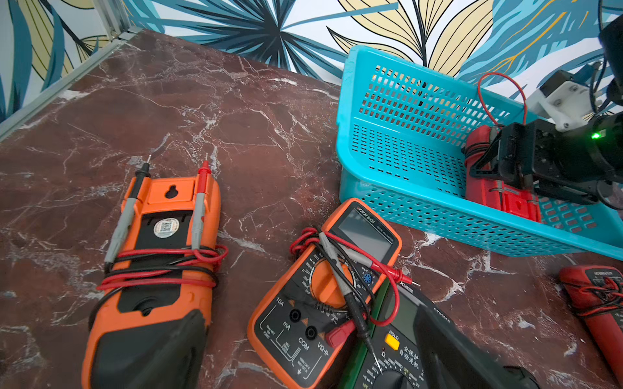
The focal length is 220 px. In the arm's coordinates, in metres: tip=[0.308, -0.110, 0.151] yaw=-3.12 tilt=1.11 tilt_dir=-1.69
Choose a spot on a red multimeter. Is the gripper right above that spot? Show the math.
Red multimeter: pixel (505, 198)
Spot straight below the gripper: (274, 337)
Offset right in the picture ~ 0.275 m
Offset up in the picture ~ 0.143 m
Picture right, in the arm's axes = (cos(yaw), sin(yaw)) = (cos(-3.12), sin(-3.12)) = (-1.000, -0.022)
Picture up, in the arm's axes = (-sin(yaw), cos(yaw)) = (0.022, -1.000)
Move = offset right * picture right + offset up * picture up = 0.275 * (-1.000, -0.022) + 0.143 * (0.022, -1.000) = (-0.272, -0.149) m
New position = tip + move = (0.308, -0.110) + (-0.272, -0.149) = (0.036, -0.259) m
Distance to move = sqrt((-0.272)**2 + (-0.149)**2) = 0.310 m
Lined up (within 0.02 m)? 0.310 >= 0.02, so no
